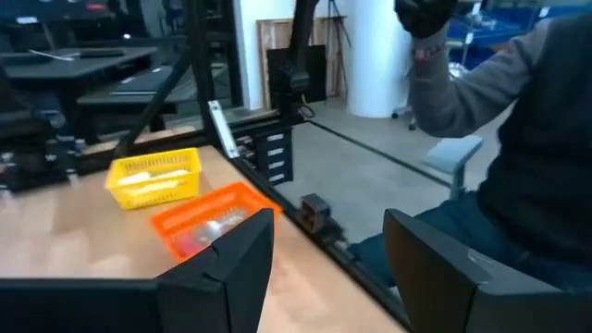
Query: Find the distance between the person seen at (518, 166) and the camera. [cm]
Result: 58.8 cm
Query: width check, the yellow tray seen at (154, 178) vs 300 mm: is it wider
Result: nope
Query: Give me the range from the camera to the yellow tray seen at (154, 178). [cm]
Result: 52.4 cm
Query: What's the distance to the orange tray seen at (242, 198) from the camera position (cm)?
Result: 50.2 cm
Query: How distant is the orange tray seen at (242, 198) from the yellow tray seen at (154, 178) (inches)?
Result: 6.5 in
